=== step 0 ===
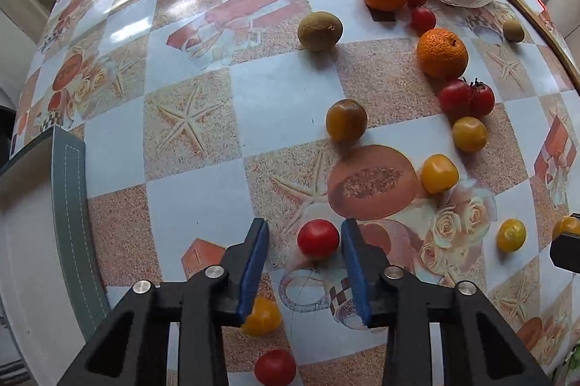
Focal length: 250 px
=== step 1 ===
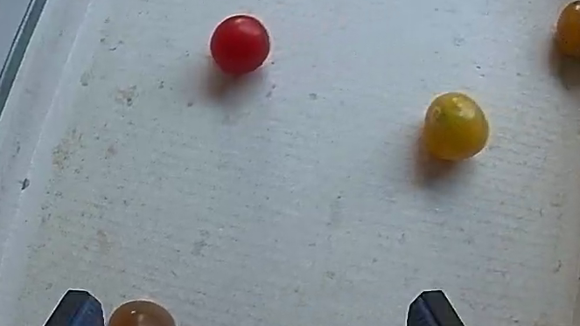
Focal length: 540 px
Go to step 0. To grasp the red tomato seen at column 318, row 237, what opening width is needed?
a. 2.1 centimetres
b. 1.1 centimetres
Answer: a
